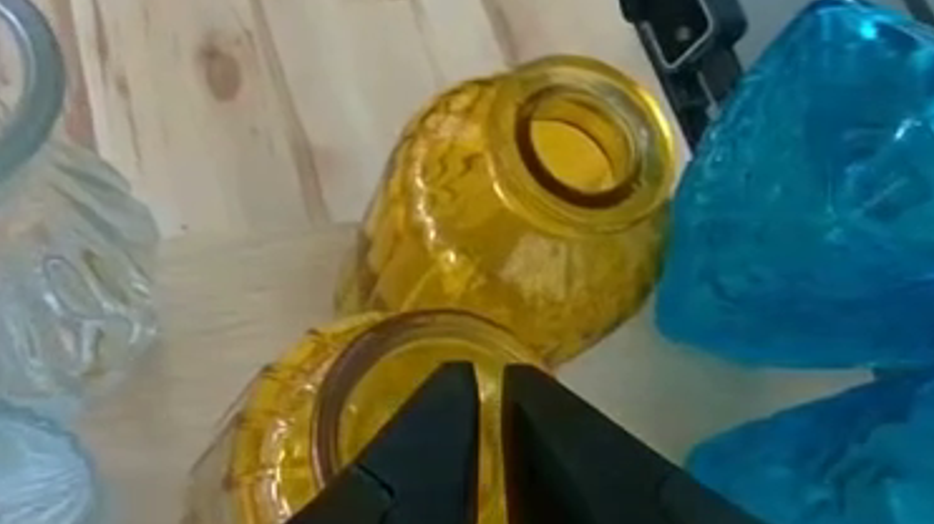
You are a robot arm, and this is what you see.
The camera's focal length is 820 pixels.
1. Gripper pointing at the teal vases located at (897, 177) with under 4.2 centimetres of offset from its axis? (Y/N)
N
